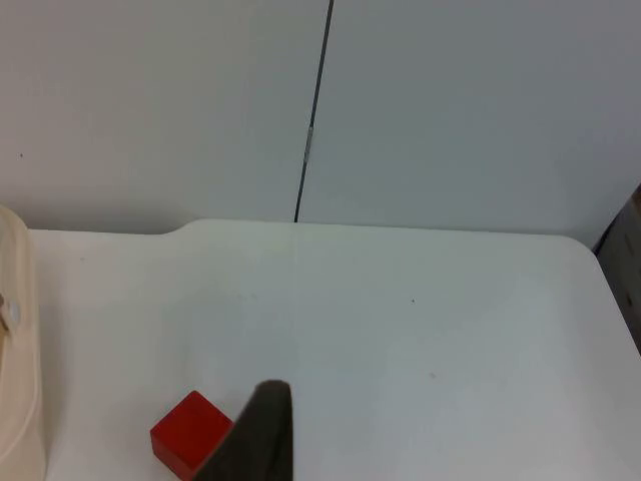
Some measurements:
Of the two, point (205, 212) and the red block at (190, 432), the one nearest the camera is the red block at (190, 432).
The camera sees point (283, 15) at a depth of 529 mm.
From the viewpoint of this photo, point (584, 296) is 720 mm away.
